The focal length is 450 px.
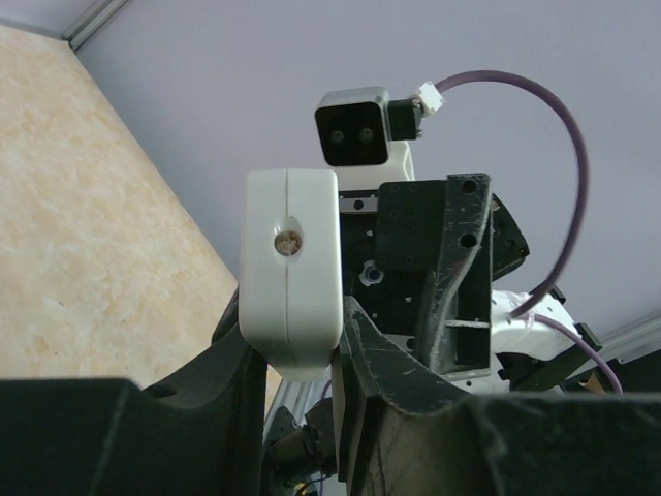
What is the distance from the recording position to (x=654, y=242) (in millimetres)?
795

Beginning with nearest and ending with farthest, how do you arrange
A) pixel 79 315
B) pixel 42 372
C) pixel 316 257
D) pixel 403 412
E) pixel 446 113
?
1. pixel 403 412
2. pixel 316 257
3. pixel 42 372
4. pixel 79 315
5. pixel 446 113

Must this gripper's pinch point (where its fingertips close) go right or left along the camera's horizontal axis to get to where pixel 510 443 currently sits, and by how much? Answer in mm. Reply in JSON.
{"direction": "right", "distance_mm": 23}

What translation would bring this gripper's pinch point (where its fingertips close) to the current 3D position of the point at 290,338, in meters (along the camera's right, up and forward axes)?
(0.001, 0.002, -0.062)

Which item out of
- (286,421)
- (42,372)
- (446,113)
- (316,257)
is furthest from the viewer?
(446,113)

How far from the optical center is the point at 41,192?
0.52 metres

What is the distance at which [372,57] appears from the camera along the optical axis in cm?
77.0

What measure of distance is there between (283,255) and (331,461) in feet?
1.80

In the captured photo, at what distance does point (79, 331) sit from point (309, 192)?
46.6 cm

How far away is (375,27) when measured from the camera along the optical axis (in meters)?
0.76

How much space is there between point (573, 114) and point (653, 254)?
0.29 metres

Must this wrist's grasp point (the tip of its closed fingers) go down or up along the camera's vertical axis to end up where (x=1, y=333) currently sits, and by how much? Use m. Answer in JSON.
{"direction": "down", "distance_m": 0.058}

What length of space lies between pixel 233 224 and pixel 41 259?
1.409 ft

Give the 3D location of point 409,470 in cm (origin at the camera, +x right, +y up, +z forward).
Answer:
(1.0, -2.8, 5.6)

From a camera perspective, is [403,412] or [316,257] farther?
[316,257]

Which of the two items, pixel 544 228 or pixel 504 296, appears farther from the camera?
pixel 544 228

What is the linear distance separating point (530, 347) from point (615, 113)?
1.599ft

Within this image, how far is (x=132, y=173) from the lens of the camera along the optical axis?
720mm

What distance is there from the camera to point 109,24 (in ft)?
2.64

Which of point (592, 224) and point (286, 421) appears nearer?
point (286, 421)

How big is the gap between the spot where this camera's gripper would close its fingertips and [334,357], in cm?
3.3

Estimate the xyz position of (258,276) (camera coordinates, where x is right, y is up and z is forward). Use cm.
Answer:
(-1.4, -0.6, 8.6)

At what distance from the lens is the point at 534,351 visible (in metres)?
0.50

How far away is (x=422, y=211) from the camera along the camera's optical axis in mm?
250

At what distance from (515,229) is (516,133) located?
1.754 feet

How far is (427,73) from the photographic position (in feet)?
2.52

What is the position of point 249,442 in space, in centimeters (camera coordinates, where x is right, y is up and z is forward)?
(-1.6, -3.8, 8.6)
